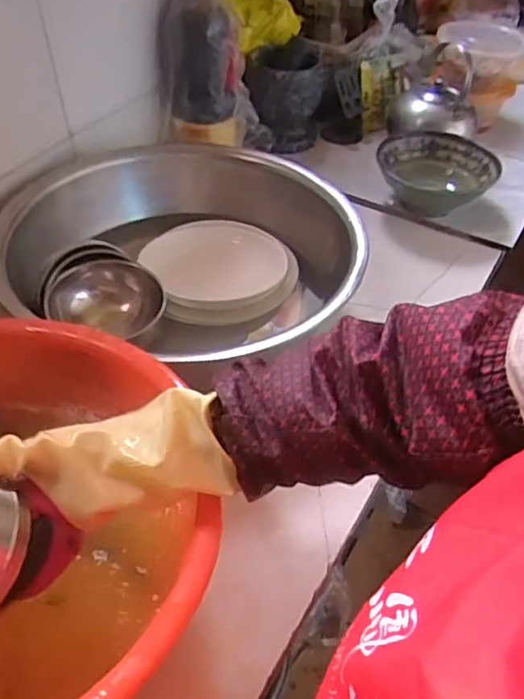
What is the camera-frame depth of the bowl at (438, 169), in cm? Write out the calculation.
Edge pixels: (377, 165), (501, 165)
True size across the view ~ 20.5 cm
Apparent size = 501 - 377 = 124 px
Focal length ~ 610 px
Distance = focal length * true size / apparent size = 610 * 20.5 / 124 = 100.8 cm
